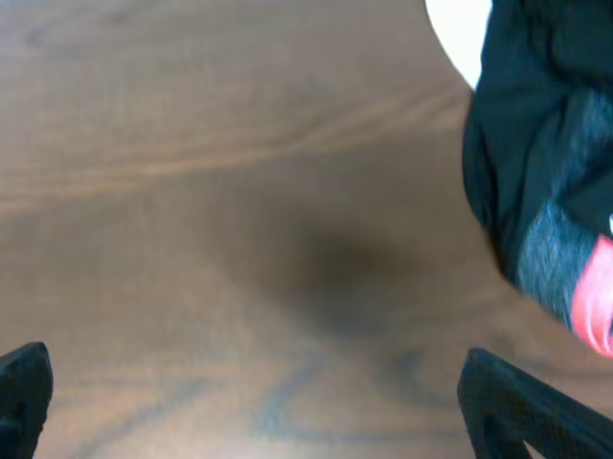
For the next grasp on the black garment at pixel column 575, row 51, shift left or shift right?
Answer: right
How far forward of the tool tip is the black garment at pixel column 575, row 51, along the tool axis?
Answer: 29.6 centimetres
